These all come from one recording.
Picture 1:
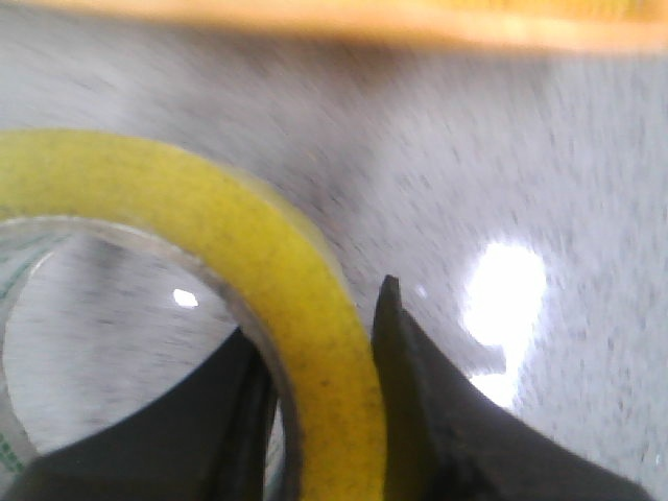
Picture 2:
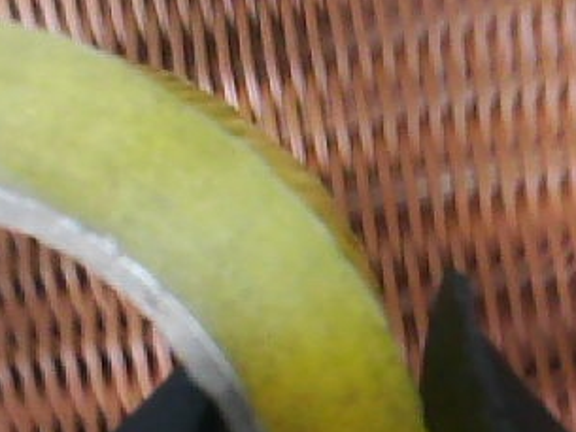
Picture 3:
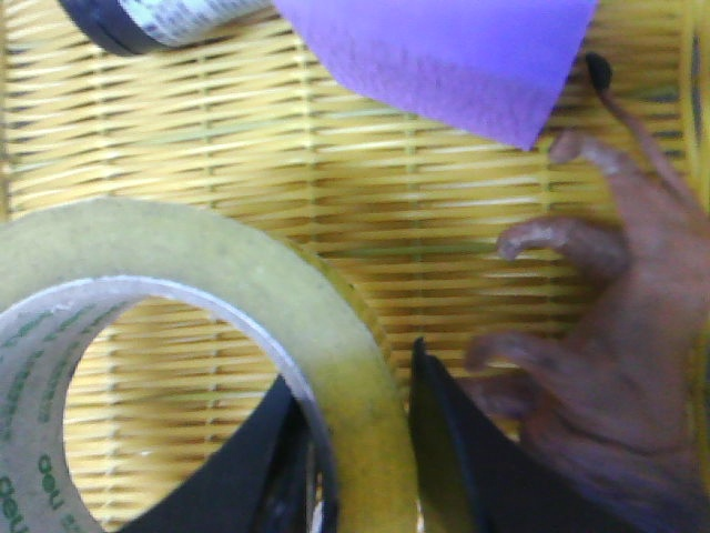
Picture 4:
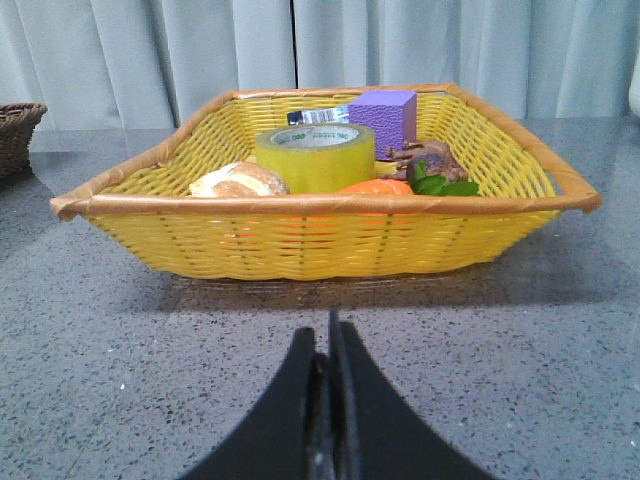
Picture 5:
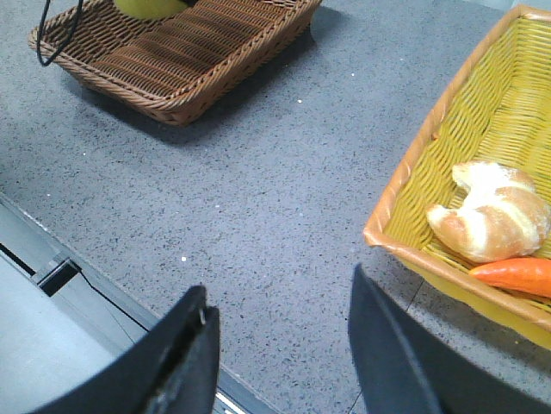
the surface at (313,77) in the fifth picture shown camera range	534 millimetres.
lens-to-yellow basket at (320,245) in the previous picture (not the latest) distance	274 millimetres.
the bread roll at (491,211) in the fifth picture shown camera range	319 millimetres.
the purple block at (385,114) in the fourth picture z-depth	507 millimetres.
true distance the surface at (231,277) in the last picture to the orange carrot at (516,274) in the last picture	216 millimetres.
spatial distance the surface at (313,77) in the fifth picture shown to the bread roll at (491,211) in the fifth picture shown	291 millimetres.
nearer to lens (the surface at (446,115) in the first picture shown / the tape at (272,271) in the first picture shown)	The tape at (272,271) in the first picture shown.
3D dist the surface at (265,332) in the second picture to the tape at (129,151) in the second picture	21 millimetres.
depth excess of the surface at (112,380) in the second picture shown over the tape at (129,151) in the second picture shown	132 millimetres.
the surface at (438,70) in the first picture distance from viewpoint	213 millimetres.
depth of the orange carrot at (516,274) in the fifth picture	305 millimetres.
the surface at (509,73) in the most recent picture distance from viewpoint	488 millimetres.
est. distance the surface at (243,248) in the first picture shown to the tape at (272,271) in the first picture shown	6 millimetres.
